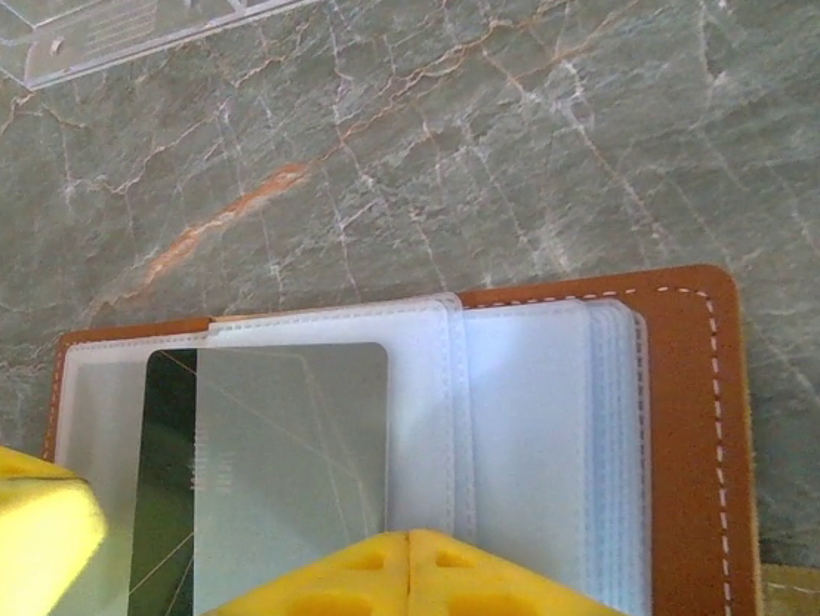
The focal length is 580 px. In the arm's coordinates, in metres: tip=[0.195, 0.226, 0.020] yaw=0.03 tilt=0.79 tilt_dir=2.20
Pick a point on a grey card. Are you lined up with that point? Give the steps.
Grey card: pixel (287, 467)
Spot straight below the gripper: (439, 552)
Offset right in the image ≈ -0.024 m
Offset up in the image ≈ 0.015 m
Image right, in the arm's axes = (cos(yaw), sin(yaw)) = (cos(0.03), sin(0.03)) = (1.000, 0.030)
Image up, in the arm's axes = (-sin(yaw), cos(yaw)) = (-0.030, 1.000)
Move = offset right × image right + offset up × image up = -0.024 × (1.000, 0.030) + 0.015 × (-0.030, 1.000) = (-0.024, 0.014) m
Goal = tip + move = (0.195, 0.226) + (-0.024, 0.014) = (0.171, 0.240) m
Distance to move = √((-0.024)² + 0.014²) = 0.028 m
Lined up (within 0.02 m)? 0.028 ≥ 0.02, so no
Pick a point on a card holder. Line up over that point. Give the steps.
Card holder: pixel (691, 436)
Spot straight below the gripper: (439, 552)
Offset right in the image ≈ 0.042 m
Offset up in the image ≈ 0.020 m
Image right, in the arm's axes = (cos(yaw), sin(yaw)) = (cos(0.03), sin(0.03)) = (1.000, 0.030)
Image up, in the arm's axes = (-sin(yaw), cos(yaw)) = (-0.030, 1.000)
Move = offset right × image right + offset up × image up = 0.042 × (1.000, 0.030) + 0.020 × (-0.030, 1.000) = (0.041, 0.021) m
Goal = tip + move = (0.195, 0.226) + (0.041, 0.021) = (0.236, 0.247) m
Distance to move = √(0.041² + 0.021²) = 0.046 m
Already lined up (within 0.02 m)? 0.046 ≥ 0.02, so no
